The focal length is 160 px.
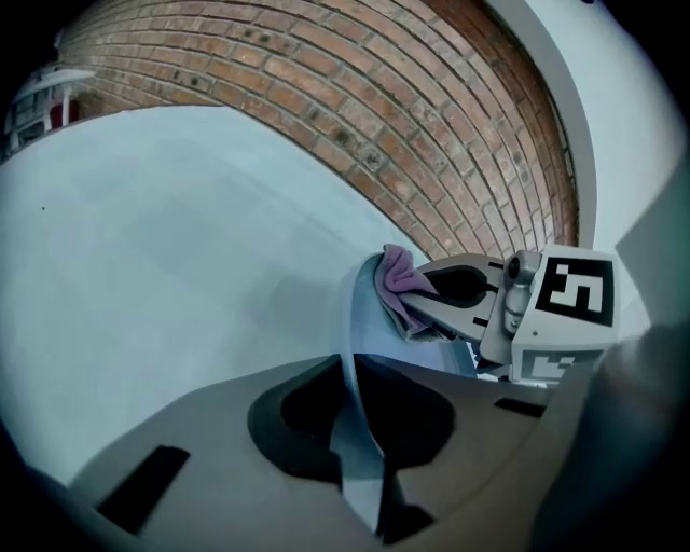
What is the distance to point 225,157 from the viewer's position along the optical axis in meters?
0.150

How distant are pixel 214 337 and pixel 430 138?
517 mm

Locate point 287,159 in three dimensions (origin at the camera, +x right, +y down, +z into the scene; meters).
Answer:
(-0.104, -0.208, 0.250)

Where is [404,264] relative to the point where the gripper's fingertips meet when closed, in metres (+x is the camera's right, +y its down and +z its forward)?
(0.052, -0.063, 0.049)

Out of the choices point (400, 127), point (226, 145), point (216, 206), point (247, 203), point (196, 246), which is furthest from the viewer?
point (400, 127)

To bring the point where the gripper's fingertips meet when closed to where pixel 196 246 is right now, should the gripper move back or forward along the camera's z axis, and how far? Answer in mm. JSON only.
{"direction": "back", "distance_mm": 21}

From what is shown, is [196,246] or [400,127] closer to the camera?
[196,246]

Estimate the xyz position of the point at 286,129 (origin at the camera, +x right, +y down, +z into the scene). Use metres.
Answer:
(-0.146, -0.358, 0.313)

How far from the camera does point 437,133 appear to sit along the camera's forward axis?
0.291 metres

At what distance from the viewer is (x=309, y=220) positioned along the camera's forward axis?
7.52 inches

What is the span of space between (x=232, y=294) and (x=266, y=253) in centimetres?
4.6

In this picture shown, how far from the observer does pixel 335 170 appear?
0.381 metres

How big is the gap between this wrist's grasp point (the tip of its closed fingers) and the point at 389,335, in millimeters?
54

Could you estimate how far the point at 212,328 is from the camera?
7.5 centimetres

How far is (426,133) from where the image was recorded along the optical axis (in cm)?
29.6

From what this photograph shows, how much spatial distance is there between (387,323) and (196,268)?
162 millimetres

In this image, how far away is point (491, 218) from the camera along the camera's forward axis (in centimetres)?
41.2

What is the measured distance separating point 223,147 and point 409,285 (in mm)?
294

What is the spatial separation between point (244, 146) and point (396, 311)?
314 millimetres

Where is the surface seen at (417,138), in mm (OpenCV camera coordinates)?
(176, -330, 309)

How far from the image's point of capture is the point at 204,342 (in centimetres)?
6.8

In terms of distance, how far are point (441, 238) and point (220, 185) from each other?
1.863 ft

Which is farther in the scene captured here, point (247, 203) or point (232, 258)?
point (247, 203)

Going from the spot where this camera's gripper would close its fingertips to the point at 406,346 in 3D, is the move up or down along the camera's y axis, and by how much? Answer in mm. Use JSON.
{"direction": "down", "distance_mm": 24}

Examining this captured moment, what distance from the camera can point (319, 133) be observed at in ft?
1.049

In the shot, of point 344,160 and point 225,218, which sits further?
point 344,160

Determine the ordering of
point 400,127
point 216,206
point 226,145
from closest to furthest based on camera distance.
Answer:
point 216,206, point 226,145, point 400,127
